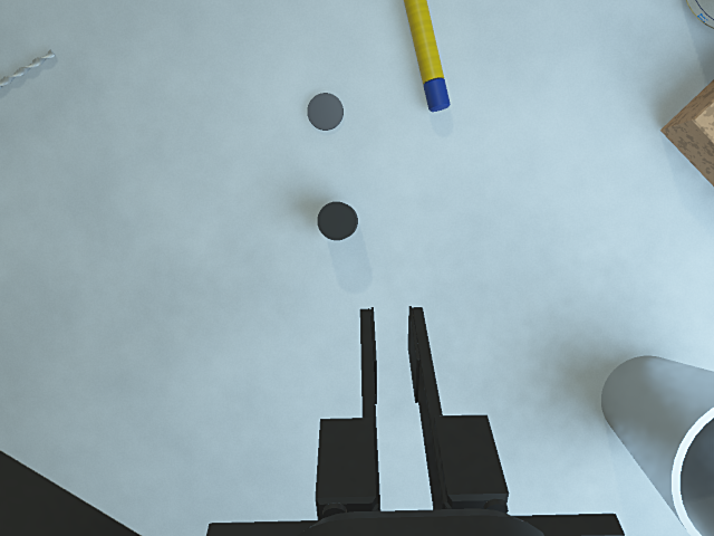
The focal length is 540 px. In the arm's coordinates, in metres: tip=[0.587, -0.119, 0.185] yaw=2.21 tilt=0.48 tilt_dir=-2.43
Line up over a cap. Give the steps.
Cap: at (337, 220)
Going straight down, the gripper lands at: (388, 291)
Offset right in the picture: about -0.024 m
Offset up in the picture: about 0.038 m
Picture right, in the arm's axes = (cos(yaw), sin(yaw)) = (cos(2.21), sin(2.21)) = (-0.597, 0.803)
Picture up, in the arm's axes = (-sin(yaw), cos(yaw)) = (-0.803, -0.597)
Move = offset right * picture right + offset up * picture up = -0.024 * (-0.597, 0.803) + 0.038 * (-0.803, -0.597) = (-0.016, -0.042) m
Goal = tip + move = (0.587, -0.119) + (-0.016, -0.042) = (0.571, -0.161) m
Length of the move = sqrt((-0.016)^2 + (-0.042)^2) = 0.045 m
Lined up already (within 0.02 m)? 0.045 >= 0.02, so no
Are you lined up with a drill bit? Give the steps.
Drill bit: at (26, 68)
Going straight down, the gripper lands at: (388, 291)
Offset right in the picture: about -0.188 m
Offset up in the picture: about 0.124 m
Picture right, in the arm's axes = (cos(yaw), sin(yaw)) = (cos(2.21), sin(2.21)) = (-0.597, 0.803)
Picture up, in the arm's axes = (-sin(yaw), cos(yaw)) = (-0.803, -0.597)
Move = offset right * picture right + offset up * picture up = -0.188 * (-0.597, 0.803) + 0.124 * (-0.803, -0.597) = (0.013, -0.225) m
Goal = tip + move = (0.587, -0.119) + (0.013, -0.225) = (0.600, -0.344) m
Length of the move = sqrt(0.013^2 + (-0.225)^2) = 0.225 m
Lined up (within 0.02 m)? 0.225 >= 0.02, so no
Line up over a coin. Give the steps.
Coin: at (325, 112)
Going straight down, the gripper lands at: (388, 291)
Offset right in the picture: about -0.030 m
Offset up in the picture: about 0.095 m
Picture right, in the arm's axes = (cos(yaw), sin(yaw)) = (cos(2.21), sin(2.21)) = (-0.597, 0.803)
Picture up, in the arm's axes = (-sin(yaw), cos(yaw)) = (-0.803, -0.597)
Move = offset right * picture right + offset up * picture up = -0.030 * (-0.597, 0.803) + 0.095 * (-0.803, -0.597) = (-0.058, -0.081) m
Goal = tip + move = (0.587, -0.119) + (-0.058, -0.081) = (0.529, -0.200) m
Length of the move = sqrt((-0.058)^2 + (-0.081)^2) = 0.100 m
Lined up already (within 0.02 m)? 0.100 >= 0.02, so no
